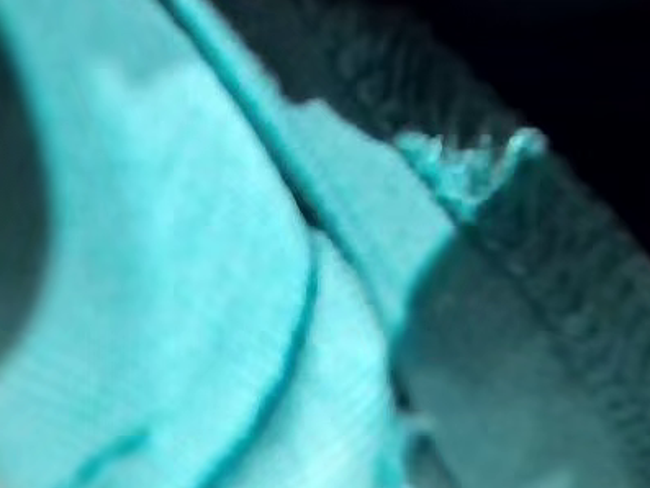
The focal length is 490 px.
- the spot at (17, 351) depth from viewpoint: 6.6 cm.
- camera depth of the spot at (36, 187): 6.4 cm.
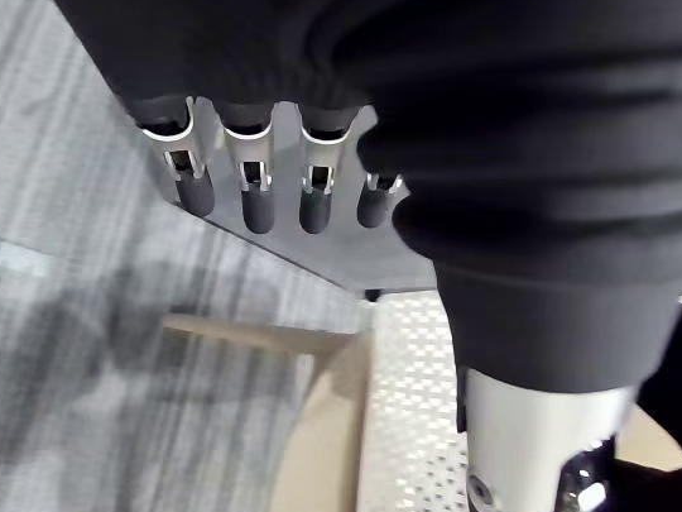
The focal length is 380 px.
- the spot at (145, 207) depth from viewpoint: 58.7 cm.
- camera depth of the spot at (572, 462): 8.0 cm.
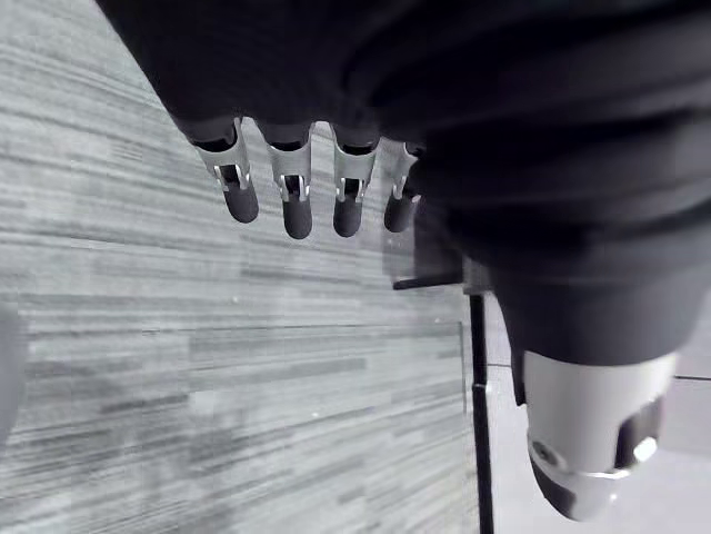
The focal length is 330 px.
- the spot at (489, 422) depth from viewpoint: 106.5 cm.
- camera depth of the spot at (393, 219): 19.2 cm.
